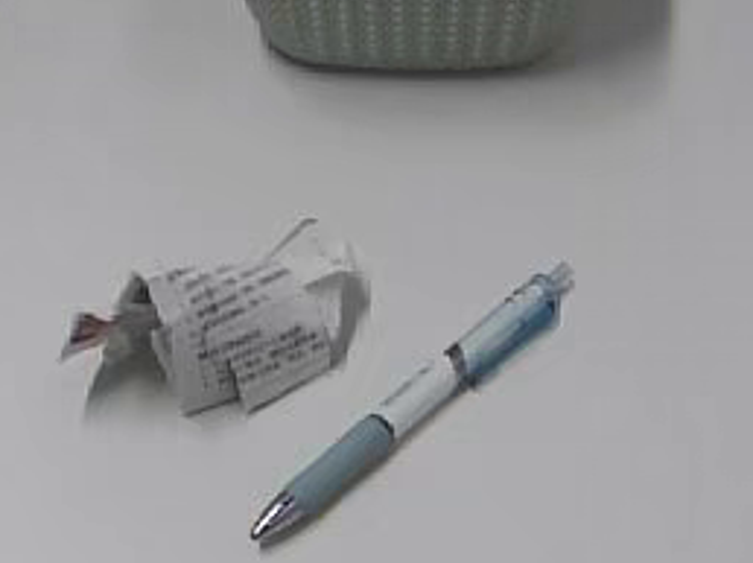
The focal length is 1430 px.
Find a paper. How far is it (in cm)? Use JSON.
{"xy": [243, 334], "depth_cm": 42.1}
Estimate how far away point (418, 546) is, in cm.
40.4
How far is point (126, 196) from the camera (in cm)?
49.5
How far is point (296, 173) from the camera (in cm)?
50.1
